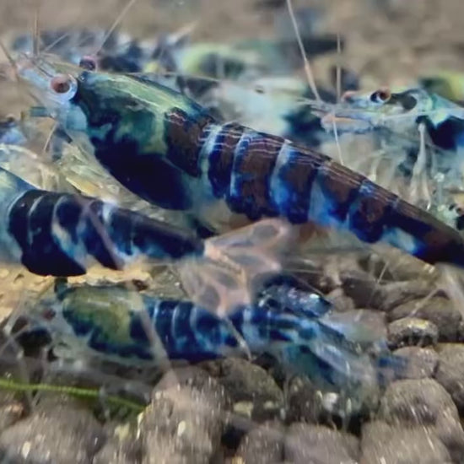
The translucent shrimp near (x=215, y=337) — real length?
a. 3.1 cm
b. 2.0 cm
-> b
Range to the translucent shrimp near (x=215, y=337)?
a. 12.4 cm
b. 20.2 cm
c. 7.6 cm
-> c
